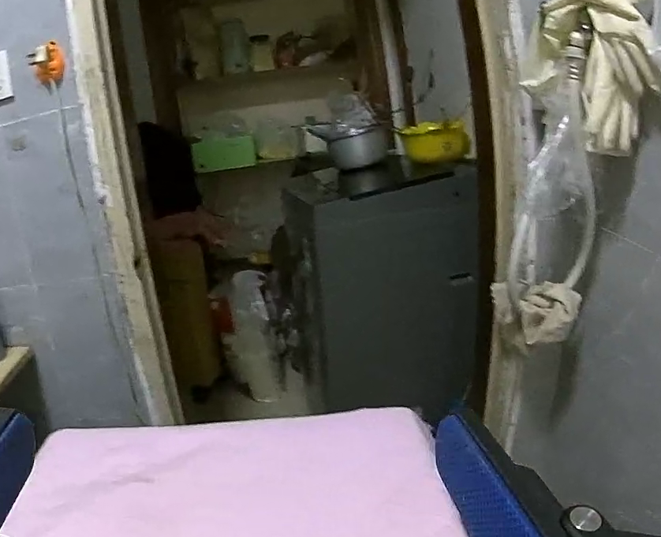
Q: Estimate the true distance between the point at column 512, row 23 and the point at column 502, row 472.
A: The point at column 502, row 472 lies at a distance from the point at column 512, row 23 of about 86.5 centimeters.
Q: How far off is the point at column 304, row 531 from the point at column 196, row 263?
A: A string stretched from the point at column 196, row 263 to the point at column 304, row 531 would measure 139.7 centimeters.
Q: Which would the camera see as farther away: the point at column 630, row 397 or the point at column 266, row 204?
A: Of the point at column 630, row 397 and the point at column 266, row 204, the one sitting further away is the point at column 266, row 204.
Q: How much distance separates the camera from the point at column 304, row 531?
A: The distance from the camera to the point at column 304, row 531 is 40.4 centimeters.
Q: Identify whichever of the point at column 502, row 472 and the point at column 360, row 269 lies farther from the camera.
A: From the camera's viewpoint, the farther of the point at column 502, row 472 and the point at column 360, row 269 is the point at column 360, row 269.
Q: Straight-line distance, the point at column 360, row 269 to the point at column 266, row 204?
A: From the point at column 360, row 269 to the point at column 266, row 204 it is 93.5 centimeters.
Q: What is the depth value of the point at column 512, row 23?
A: The point at column 512, row 23 sits 74.5 centimeters from the camera.
